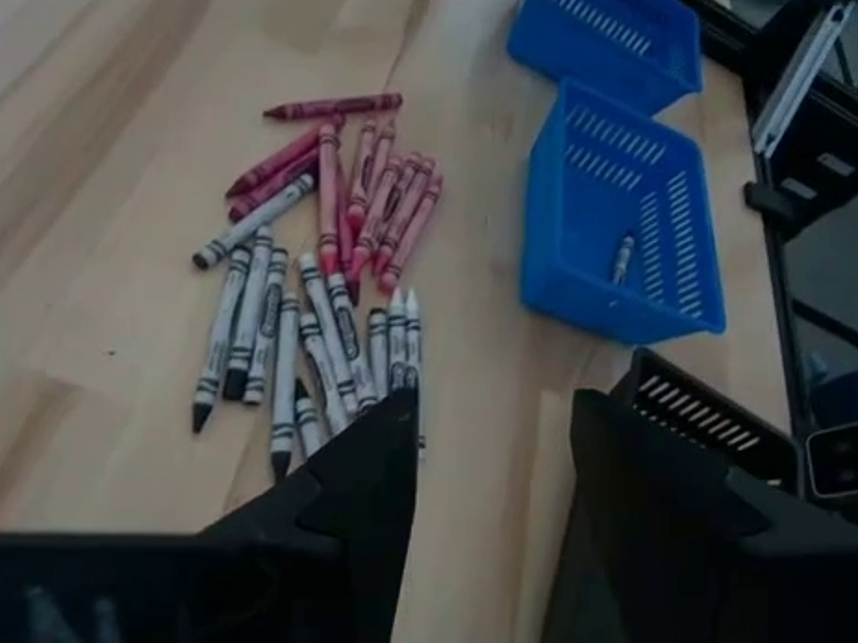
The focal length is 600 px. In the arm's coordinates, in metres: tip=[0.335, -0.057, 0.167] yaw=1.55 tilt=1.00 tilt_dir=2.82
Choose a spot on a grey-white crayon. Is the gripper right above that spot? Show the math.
Grey-white crayon: at (295, 191)
Where the gripper would land: (291, 576)
Error right in the image ≈ -0.028 m
Error up in the image ≈ 0.182 m
Image right, in the arm's axes = (cos(yaw), sin(yaw)) = (cos(1.55), sin(1.55)) = (0.021, 1.000)
Image up, in the arm's axes = (-sin(yaw), cos(yaw)) = (-1.000, 0.021)
Move = error right × image right + error up × image up = -0.028 × (0.021, 1.000) + 0.182 × (-1.000, 0.021) = (-0.183, -0.024) m
New position = tip + move = (0.335, -0.057) + (-0.183, -0.024) = (0.152, -0.081) m
Length of the move = √((-0.183)² + (-0.024)²) = 0.185 m
Lined up (within 0.02 m)? 0.185 ≥ 0.02, so no
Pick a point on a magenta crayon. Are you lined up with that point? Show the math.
Magenta crayon: at (377, 102)
Where the gripper would land: (291, 576)
Error right in the image ≈ 0.009 m
Error up in the image ≈ 0.270 m
Image right, in the arm's axes = (cos(yaw), sin(yaw)) = (cos(1.55), sin(1.55)) = (0.021, 1.000)
Image up, in the arm's axes = (-sin(yaw), cos(yaw)) = (-1.000, 0.021)
Move = error right × image right + error up × image up = 0.009 × (0.021, 1.000) + 0.270 × (-1.000, 0.021) = (-0.270, 0.015) m
New position = tip + move = (0.335, -0.057) + (-0.270, 0.015) = (0.065, -0.042) m
Length of the move = √((-0.270)² + 0.015²) = 0.270 m
Lined up (within 0.02 m)? 0.270 ≥ 0.02, so no
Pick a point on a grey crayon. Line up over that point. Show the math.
Grey crayon: at (262, 247)
Where the gripper would land: (291, 576)
Error right in the image ≈ -0.038 m
Error up in the image ≈ 0.143 m
Image right, in the arm's axes = (cos(yaw), sin(yaw)) = (cos(1.55), sin(1.55)) = (0.021, 1.000)
Image up, in the arm's axes = (-sin(yaw), cos(yaw)) = (-1.000, 0.021)
Move = error right × image right + error up × image up = -0.038 × (0.021, 1.000) + 0.143 × (-1.000, 0.021) = (-0.144, -0.035) m
New position = tip + move = (0.335, -0.057) + (-0.144, -0.035) = (0.191, -0.092) m
Length of the move = √((-0.144)² + (-0.035)²) = 0.148 m
Lined up before moving (within 0.02 m)? 0.148 ≥ 0.02, so no
